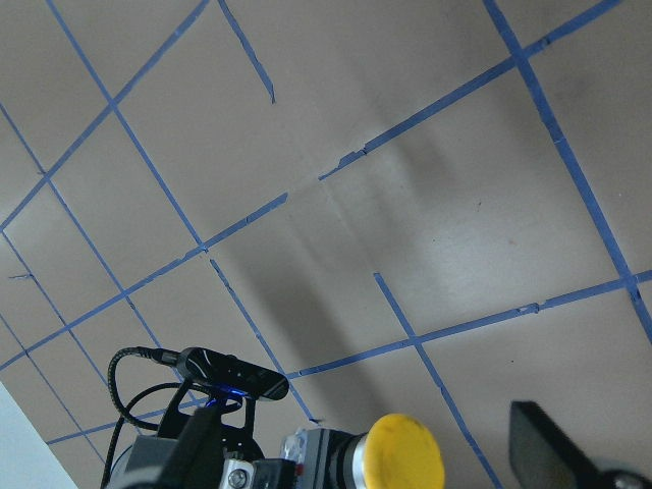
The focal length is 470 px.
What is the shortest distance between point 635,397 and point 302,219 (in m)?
0.43

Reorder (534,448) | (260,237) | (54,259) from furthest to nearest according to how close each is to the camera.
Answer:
(54,259), (260,237), (534,448)

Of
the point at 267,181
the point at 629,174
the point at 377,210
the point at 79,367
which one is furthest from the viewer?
the point at 79,367

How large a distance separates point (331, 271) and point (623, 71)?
0.38 m

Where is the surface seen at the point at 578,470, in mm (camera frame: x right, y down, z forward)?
(58, 54, 110)

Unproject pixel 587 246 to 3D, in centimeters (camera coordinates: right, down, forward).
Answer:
(25.3, 0.4, 46.5)

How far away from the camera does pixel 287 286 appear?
0.66 m

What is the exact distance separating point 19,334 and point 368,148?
1.00m

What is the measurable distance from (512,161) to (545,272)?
4.87 inches

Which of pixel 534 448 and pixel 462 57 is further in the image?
pixel 462 57

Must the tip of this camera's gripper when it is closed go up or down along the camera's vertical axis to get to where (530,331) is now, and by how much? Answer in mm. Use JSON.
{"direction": "down", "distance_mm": 41}

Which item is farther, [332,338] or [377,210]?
[332,338]

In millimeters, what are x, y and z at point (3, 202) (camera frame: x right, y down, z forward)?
(-631, -76, 900)

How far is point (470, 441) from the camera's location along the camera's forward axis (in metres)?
0.62

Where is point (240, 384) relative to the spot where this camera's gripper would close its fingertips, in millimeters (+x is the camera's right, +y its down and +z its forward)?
(-80, 49, 200)

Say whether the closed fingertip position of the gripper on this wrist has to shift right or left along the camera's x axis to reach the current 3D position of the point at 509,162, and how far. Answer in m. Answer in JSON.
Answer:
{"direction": "right", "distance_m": 0.166}

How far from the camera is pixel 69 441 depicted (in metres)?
1.19

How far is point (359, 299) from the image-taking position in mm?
613

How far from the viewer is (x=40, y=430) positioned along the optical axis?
124.8 centimetres

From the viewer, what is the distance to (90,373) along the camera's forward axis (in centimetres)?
100.1

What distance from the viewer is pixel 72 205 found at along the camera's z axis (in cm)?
80.8

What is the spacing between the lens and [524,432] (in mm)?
135

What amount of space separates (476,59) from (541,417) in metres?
0.39

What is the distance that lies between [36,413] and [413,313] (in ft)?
3.70

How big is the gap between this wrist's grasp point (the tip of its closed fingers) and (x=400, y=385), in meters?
0.50

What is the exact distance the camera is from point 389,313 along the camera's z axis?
0.60m

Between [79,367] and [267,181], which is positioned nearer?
[267,181]
